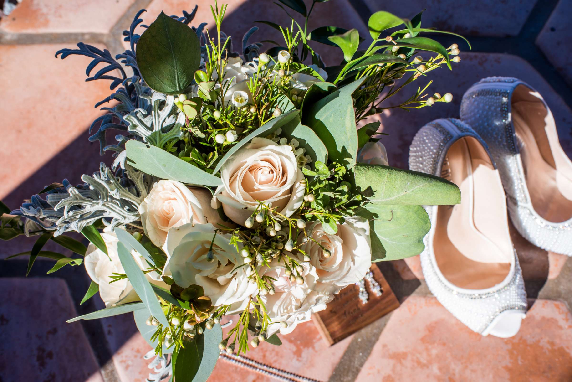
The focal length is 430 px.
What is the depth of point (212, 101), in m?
0.357
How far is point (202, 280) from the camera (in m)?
0.340
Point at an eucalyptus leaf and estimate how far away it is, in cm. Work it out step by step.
Location: (405, 186)
Edges: (354, 178), (460, 196)
Span in the image = sqrt((460 - 354)^2 + (196 - 178)^2) = 108 px
Real span ≈ 8.7 cm
Depth = focal length * real span / span in the image = 430 * 8.7 / 108 = 34.6 cm
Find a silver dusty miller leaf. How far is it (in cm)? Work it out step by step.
Location: (90, 201)
Edges: (12, 211), (150, 186)
Span in the image = sqrt((150 - 12)^2 + (211 - 186)^2) = 140 px
Real span ≈ 12.6 cm
Depth = focal length * real span / span in the image = 430 * 12.6 / 140 = 38.7 cm
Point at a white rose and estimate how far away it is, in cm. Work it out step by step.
Location: (203, 270)
Edges: (169, 234), (250, 296)
Span in the image = sqrt((250 - 169)^2 + (296 - 234)^2) = 102 px
Real span ≈ 8.0 cm
Depth = focal length * real span / span in the image = 430 * 8.0 / 102 = 33.7 cm
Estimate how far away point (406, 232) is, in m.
0.388
